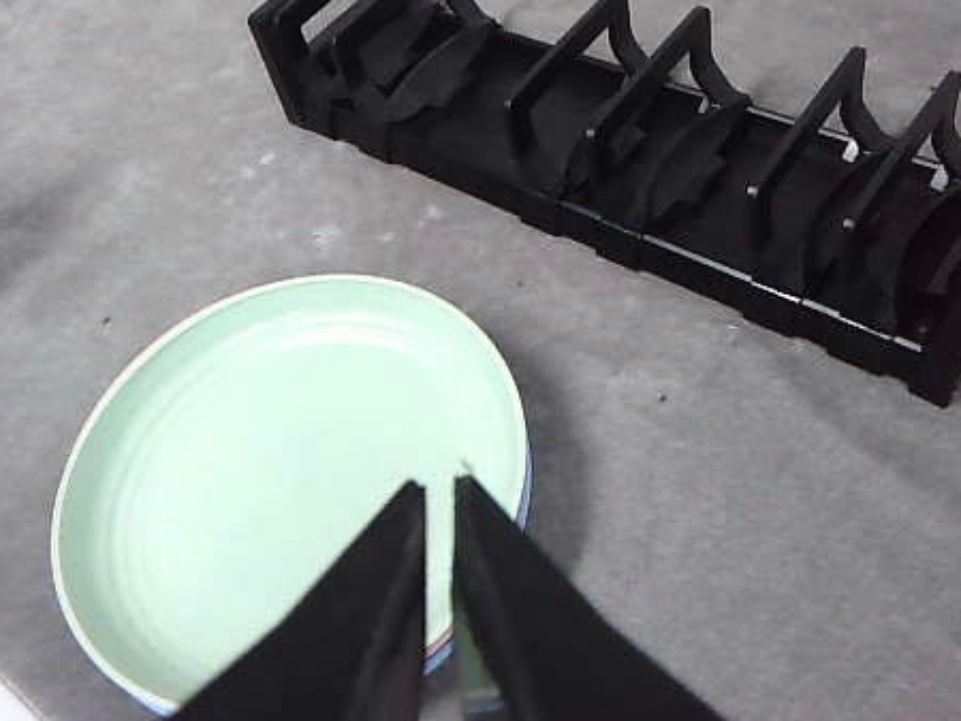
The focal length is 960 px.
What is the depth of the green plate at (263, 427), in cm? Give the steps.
True span ≈ 20.1 cm
Edge pixels: (54, 526), (527, 442)
Span in the image = sqrt((527 - 54)^2 + (526 - 442)^2) = 480 px
Depth = focal length * true span / span in the image = 960 * 20.1 / 480 = 40.2 cm
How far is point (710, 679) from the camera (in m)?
0.35
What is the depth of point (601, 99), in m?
0.53
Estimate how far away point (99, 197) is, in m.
0.60
